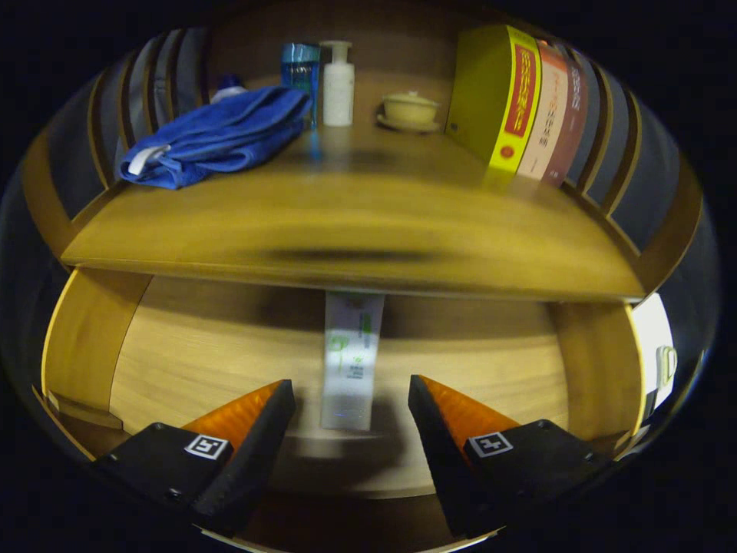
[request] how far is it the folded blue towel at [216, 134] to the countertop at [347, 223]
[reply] 6 inches
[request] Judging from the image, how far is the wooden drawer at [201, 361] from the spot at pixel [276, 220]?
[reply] 7 inches
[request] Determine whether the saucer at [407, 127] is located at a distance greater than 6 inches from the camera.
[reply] yes
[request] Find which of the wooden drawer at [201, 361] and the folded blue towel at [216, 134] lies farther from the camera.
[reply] the wooden drawer
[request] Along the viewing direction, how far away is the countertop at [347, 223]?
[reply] 5 inches
